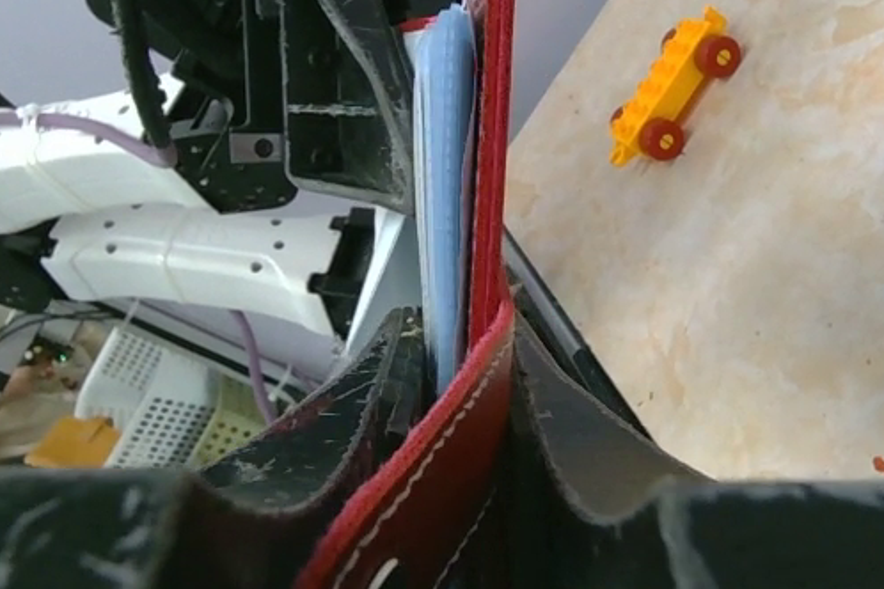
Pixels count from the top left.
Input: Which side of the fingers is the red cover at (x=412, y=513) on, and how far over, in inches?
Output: Left by 0.1 inches.
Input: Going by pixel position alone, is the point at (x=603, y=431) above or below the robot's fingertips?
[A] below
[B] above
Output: [A]
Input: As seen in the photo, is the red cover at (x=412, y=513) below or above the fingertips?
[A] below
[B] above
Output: [A]
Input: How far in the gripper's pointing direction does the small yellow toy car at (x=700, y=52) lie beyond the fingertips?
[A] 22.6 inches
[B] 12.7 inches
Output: [B]
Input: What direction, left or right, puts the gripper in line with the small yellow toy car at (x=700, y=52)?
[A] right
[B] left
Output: [A]
